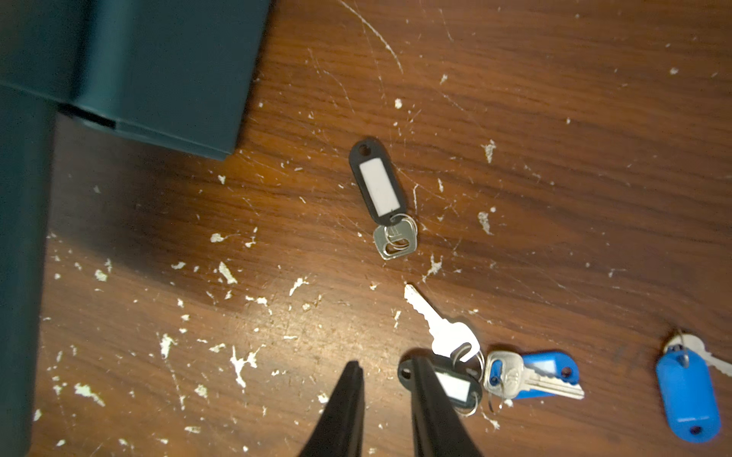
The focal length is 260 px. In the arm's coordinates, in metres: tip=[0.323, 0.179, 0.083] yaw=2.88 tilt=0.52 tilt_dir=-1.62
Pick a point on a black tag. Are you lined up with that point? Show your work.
Black tag: pixel (377, 186)
Spot straight below the gripper: (387, 320)
Error right in the picture ≈ -0.005 m
Error up in the picture ≈ 0.078 m
Picture right, in the arm's axes = (cos(yaw), sin(yaw)) = (cos(2.88), sin(2.88)) = (-0.966, 0.259)
Picture up, in the arm's axes = (-sin(yaw), cos(yaw)) = (-0.259, -0.966)
Move = error right × picture right + error up × picture up = -0.005 × (-0.966, 0.259) + 0.078 × (-0.259, -0.966) = (-0.015, -0.077) m
Goal = tip + move = (0.323, 0.179) + (-0.015, -0.077) = (0.308, 0.102) m
Distance to move = √((-0.015)² + (-0.077)²) = 0.078 m
Lined up (within 0.02 m)? 0.078 ≥ 0.02, so no
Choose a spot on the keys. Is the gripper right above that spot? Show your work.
Keys: pixel (437, 326)
Spot straight below the gripper: (387, 320)
Error right in the picture ≈ 0.032 m
Error up in the picture ≈ -0.002 m
Picture right, in the arm's axes = (cos(yaw), sin(yaw)) = (cos(2.88), sin(2.88)) = (-0.966, 0.259)
Picture up, in the arm's axes = (-sin(yaw), cos(yaw)) = (-0.259, -0.966)
Move = error right × picture right + error up × picture up = 0.032 × (-0.966, 0.259) + (-0.002) × (-0.259, -0.966) = (-0.030, 0.010) m
Goal = tip + move = (0.323, 0.179) + (-0.030, 0.010) = (0.293, 0.189) m
Distance to move = √((-0.030)² + 0.010²) = 0.032 m
Lined up (within 0.02 m)? 0.032 ≥ 0.02, so no
